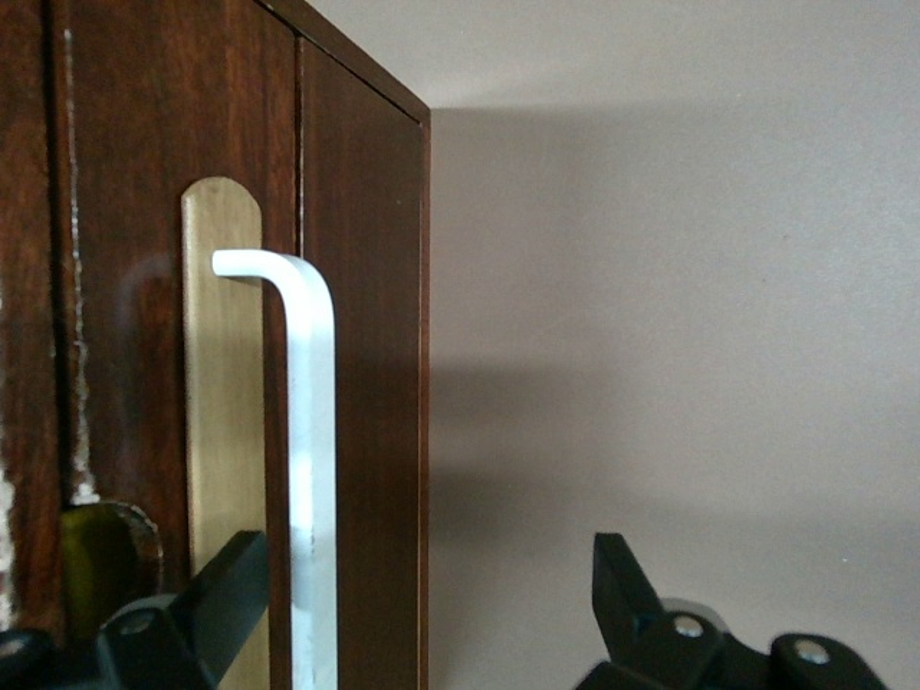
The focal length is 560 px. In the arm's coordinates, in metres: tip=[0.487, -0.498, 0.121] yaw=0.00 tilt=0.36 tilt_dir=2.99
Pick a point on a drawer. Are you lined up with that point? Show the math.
Drawer: pixel (345, 404)
Spot straight below the gripper: (533, 461)
Gap right in the image: about -0.057 m
Gap up in the image: about 0.039 m
Image right, in the arm's axes = (cos(yaw), sin(yaw)) = (cos(0.00), sin(0.00)) = (1.000, 0.000)
Image up, in the arm's axes = (-sin(yaw), cos(yaw)) = (0.000, 1.000)
Move = gap right * image right + gap up * image up = -0.057 * (1.000, 0.000) + 0.039 * (0.000, 1.000) = (-0.057, 0.039) m
New position = tip + move = (0.487, -0.498) + (-0.057, 0.039) = (0.430, -0.459) m
Length of the move = sqrt((-0.057)^2 + 0.039^2) = 0.069 m
Lined up (within 0.02 m)? 0.069 >= 0.02, so no
